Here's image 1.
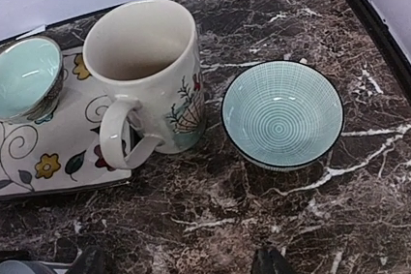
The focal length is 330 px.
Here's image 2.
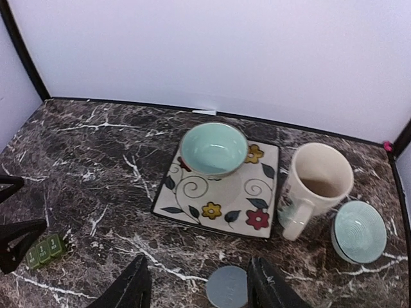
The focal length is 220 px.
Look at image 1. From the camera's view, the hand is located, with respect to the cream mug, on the right.
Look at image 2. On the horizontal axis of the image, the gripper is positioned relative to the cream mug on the left.
